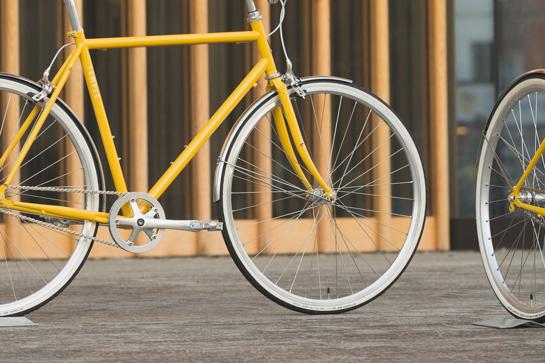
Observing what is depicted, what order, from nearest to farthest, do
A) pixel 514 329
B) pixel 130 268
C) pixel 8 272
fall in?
pixel 514 329
pixel 8 272
pixel 130 268

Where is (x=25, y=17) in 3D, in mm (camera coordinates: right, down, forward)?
(-1630, -1083, 15990)

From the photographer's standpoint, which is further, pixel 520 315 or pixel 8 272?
pixel 8 272

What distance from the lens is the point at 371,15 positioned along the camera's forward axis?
1720 centimetres

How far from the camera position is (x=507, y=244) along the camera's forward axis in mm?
9263

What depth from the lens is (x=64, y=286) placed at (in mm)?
8776

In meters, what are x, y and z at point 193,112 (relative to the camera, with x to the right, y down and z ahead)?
(-0.54, -0.47, 16.32)

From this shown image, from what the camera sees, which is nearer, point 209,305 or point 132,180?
point 209,305

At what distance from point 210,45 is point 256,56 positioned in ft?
22.8

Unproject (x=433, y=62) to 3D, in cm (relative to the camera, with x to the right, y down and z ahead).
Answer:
(116, -86, 1739)

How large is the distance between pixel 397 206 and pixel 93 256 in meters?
2.23

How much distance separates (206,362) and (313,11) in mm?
10281

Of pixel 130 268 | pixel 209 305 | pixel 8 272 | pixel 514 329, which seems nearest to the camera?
pixel 514 329

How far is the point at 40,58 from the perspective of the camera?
16189 millimetres

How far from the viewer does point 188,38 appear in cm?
908

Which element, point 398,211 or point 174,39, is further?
point 398,211

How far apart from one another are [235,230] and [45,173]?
2.64m

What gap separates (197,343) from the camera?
7670 millimetres

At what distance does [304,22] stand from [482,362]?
10388 mm

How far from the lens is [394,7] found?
1747 centimetres

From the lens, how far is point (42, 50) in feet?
53.0

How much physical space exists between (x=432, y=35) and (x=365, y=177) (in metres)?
1.51

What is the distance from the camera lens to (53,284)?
8800mm
